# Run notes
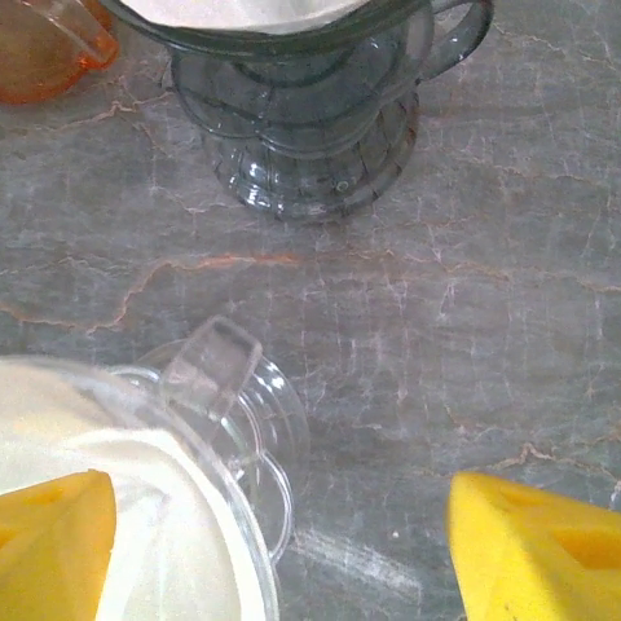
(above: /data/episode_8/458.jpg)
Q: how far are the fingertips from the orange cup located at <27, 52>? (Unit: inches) It measures 10.2 inches.
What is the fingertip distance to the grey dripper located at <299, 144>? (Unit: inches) 4.7 inches.
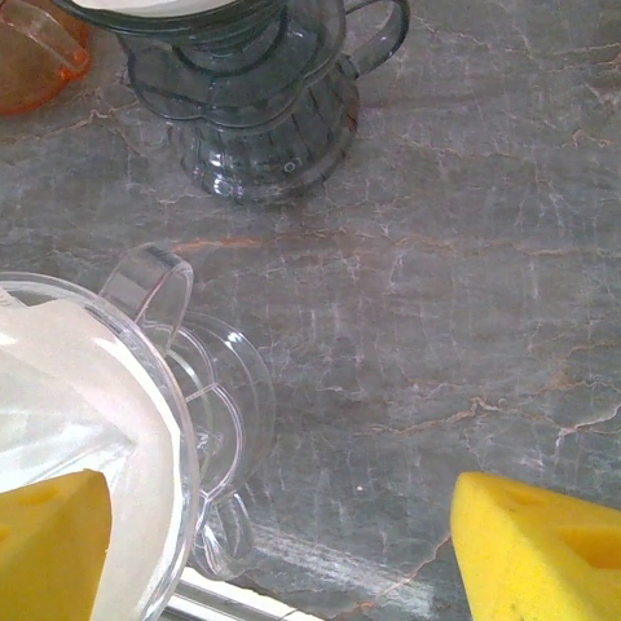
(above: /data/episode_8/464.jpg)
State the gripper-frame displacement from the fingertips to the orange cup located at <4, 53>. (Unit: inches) 5.9 inches to the left, 3.0 inches up and 9.3 inches forward.
